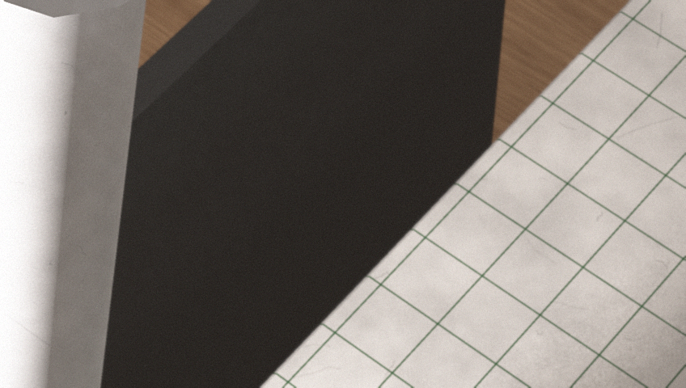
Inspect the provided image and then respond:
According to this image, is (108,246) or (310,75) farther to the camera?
(310,75)

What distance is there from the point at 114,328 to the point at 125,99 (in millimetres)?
713

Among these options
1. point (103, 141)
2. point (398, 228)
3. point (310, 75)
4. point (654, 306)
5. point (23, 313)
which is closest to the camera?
point (103, 141)

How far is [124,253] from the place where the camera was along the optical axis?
135.6 centimetres

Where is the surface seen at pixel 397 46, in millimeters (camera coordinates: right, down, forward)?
(33, -89, 1509)

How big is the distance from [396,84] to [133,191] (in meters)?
0.270

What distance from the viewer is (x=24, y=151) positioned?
0.683 metres

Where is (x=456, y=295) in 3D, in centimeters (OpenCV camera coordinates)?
(6.1, 5.4, 133.9)

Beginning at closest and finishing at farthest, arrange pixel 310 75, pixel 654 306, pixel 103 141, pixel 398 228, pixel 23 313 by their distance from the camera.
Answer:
1. pixel 103 141
2. pixel 23 313
3. pixel 654 306
4. pixel 310 75
5. pixel 398 228

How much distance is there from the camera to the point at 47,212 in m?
0.707

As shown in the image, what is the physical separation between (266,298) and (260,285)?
0.075ft

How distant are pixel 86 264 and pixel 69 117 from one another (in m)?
0.075

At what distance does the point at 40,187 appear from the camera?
697 millimetres

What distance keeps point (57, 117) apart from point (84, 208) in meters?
0.047

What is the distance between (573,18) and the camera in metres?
2.627

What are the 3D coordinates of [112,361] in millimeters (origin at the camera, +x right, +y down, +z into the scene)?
(-130, 95, 1423)

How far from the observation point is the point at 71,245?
0.725 m

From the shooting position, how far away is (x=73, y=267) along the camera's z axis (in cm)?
73.5

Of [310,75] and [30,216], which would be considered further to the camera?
[310,75]

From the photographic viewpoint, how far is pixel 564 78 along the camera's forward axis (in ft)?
4.655

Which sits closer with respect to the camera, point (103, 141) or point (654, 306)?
point (103, 141)

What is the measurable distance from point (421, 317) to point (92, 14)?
0.699 m

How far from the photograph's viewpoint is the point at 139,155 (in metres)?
1.304
